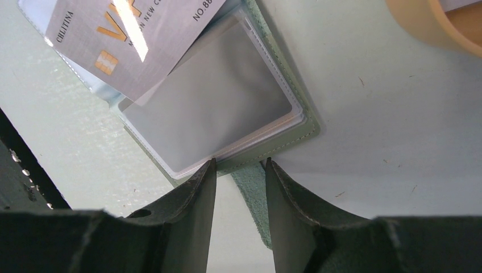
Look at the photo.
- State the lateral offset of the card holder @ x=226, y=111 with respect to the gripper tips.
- Left by 0.7 centimetres
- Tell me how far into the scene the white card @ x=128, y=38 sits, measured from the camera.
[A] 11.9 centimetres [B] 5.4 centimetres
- A
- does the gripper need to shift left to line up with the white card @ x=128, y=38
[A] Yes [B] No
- A
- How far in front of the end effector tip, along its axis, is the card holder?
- 1.1 centimetres
